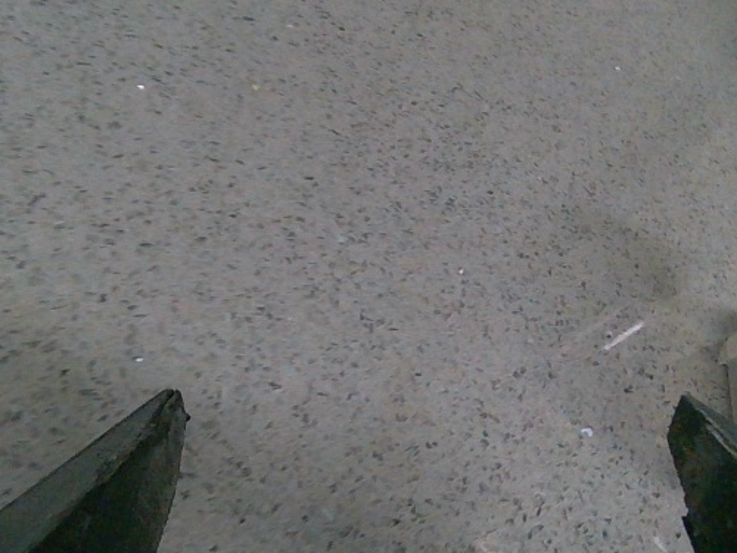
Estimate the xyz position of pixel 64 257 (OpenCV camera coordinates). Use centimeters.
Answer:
(-8.4, -0.5, 16.2)

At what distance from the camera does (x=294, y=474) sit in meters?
0.150

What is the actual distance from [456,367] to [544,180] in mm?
109

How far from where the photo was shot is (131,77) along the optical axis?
20.7cm

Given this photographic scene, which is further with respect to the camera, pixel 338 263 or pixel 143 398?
pixel 338 263

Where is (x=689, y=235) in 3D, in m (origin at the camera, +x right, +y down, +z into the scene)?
(0.147, -0.019, 0.269)

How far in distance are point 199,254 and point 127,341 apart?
35mm

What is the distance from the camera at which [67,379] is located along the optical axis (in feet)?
0.473

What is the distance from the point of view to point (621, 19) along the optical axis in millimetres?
363

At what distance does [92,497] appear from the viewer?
0.071 metres

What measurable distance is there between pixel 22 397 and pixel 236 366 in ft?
0.170

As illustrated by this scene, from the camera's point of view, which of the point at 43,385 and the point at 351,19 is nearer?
the point at 43,385

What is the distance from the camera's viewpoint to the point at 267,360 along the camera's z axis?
165 mm

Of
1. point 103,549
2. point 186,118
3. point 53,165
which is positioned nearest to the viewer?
point 103,549

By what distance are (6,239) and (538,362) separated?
165 millimetres

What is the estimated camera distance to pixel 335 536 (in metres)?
0.144

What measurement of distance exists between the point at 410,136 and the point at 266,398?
12.8 centimetres

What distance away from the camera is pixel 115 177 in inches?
7.17

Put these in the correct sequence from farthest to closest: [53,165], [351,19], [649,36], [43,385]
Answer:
[649,36], [351,19], [53,165], [43,385]

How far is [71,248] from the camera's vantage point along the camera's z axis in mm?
164

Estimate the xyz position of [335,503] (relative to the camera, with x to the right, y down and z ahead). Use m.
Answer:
(-0.009, 0.059, 0.149)

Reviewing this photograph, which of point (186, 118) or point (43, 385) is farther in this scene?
point (186, 118)

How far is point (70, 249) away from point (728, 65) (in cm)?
40.4
